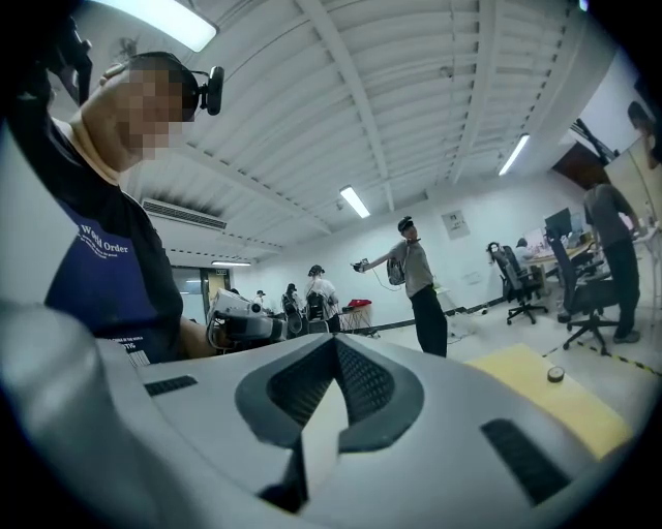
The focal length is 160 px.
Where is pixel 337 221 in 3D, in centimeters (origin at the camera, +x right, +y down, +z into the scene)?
(9.7, -97.2, 400.5)

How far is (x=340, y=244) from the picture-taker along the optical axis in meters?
3.997

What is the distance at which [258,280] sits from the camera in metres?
5.190

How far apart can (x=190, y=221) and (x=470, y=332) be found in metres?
4.518

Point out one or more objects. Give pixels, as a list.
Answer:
- tape roll (555,373)

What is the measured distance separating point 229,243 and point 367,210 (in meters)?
3.182

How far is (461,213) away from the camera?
8.836 ft

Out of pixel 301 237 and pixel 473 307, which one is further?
pixel 301 237

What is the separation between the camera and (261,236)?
12.249 feet

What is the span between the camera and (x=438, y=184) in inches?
116.34

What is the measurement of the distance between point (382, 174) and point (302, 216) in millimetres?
1654

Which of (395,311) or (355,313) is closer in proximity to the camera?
(395,311)

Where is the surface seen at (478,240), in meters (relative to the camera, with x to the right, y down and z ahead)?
(2.949, -0.380, 2.512)

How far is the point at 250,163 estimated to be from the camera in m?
1.657

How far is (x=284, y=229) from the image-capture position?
12.259 feet

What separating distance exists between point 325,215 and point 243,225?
183.0cm

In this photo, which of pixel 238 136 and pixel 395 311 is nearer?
pixel 238 136

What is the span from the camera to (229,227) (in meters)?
2.946
